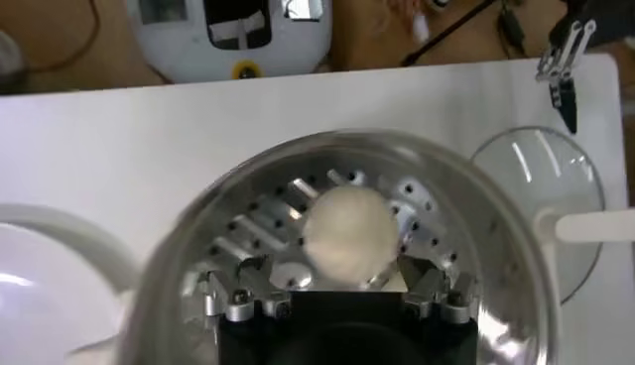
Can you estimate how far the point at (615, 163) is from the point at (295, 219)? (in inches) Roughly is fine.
Approximately 23 inches.

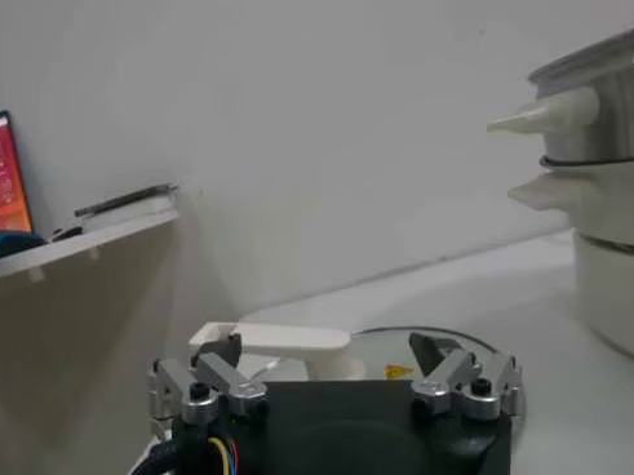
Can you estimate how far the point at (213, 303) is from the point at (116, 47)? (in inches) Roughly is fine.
Approximately 18 inches.

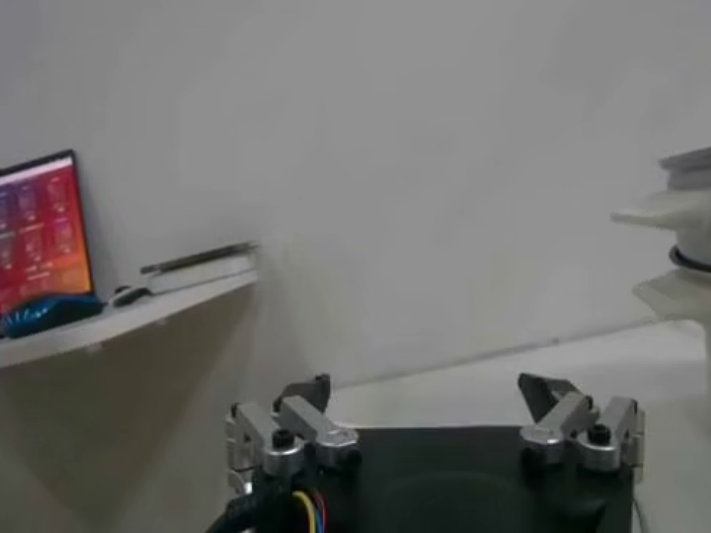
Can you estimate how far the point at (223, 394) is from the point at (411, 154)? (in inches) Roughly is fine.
Approximately 19 inches.

